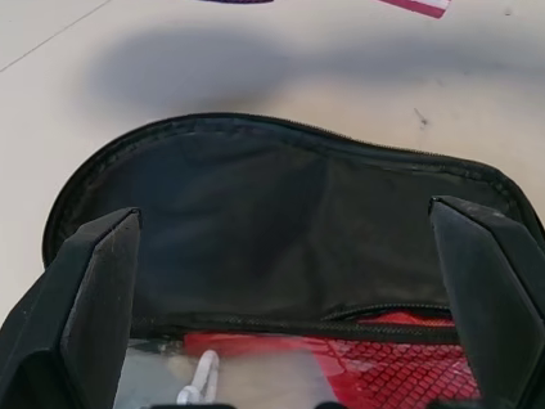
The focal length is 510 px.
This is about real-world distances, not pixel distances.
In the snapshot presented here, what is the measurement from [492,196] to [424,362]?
0.382 ft

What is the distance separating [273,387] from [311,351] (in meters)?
0.024

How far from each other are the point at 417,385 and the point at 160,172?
0.196 m

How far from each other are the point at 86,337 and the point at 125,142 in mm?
266

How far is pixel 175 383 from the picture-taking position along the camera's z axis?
0.229 metres

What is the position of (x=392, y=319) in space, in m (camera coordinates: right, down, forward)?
(0.057, 0.055, 0.246)

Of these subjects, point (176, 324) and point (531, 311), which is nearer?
point (531, 311)

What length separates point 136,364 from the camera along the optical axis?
0.776 feet

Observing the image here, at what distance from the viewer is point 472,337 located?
0.100m

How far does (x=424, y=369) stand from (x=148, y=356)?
0.126 m

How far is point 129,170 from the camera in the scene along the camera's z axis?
1.065 ft

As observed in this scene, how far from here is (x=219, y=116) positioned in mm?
351

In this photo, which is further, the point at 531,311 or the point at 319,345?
the point at 319,345

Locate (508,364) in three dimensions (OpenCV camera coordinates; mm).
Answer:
(40, 27, 87)

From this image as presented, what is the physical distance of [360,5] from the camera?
1.549 ft

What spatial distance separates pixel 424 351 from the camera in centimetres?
22.8

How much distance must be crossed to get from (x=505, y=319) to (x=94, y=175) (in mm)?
277

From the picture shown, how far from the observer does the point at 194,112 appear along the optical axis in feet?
1.226

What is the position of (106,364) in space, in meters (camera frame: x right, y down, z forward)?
(-0.031, 0.030, 0.093)

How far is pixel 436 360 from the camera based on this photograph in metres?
0.225
